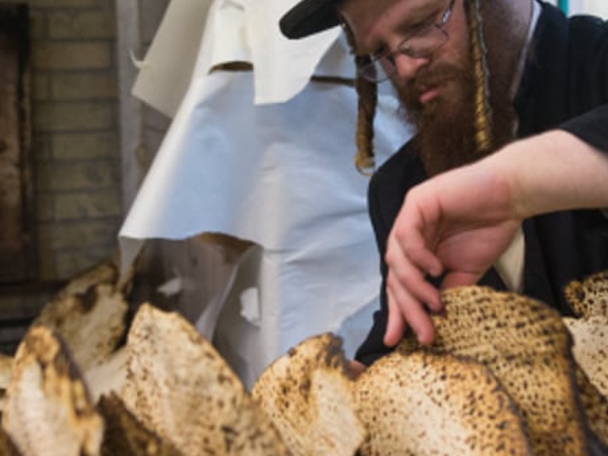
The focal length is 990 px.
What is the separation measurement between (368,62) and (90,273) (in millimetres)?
1751

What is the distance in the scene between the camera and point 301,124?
6.92 feet

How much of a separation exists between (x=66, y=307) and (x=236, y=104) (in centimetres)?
115

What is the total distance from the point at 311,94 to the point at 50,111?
1682mm

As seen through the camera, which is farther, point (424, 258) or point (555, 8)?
point (555, 8)

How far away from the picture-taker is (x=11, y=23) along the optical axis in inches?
131

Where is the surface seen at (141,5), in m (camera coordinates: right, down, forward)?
(-0.57, -0.79, 3.50)

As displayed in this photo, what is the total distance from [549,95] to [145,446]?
3.52 feet

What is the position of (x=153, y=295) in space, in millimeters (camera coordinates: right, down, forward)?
(-491, 221, 3259)

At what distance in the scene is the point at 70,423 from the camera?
58 centimetres

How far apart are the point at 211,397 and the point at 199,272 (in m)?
2.06

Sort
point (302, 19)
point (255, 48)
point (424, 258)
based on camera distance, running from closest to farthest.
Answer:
point (424, 258) < point (302, 19) < point (255, 48)

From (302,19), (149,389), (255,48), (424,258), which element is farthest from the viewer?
(255,48)

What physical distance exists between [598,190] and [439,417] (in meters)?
0.31

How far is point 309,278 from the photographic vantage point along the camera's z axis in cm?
215

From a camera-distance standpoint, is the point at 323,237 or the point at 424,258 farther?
the point at 323,237

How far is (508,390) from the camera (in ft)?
2.54

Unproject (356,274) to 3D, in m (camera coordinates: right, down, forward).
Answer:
(0.12, 0.10, 2.18)

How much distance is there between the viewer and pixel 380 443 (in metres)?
0.80

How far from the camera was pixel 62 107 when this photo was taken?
3.52 meters

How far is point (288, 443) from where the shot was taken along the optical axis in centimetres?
85

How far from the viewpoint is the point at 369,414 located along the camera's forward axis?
0.82m

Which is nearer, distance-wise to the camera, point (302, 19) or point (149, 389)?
point (149, 389)
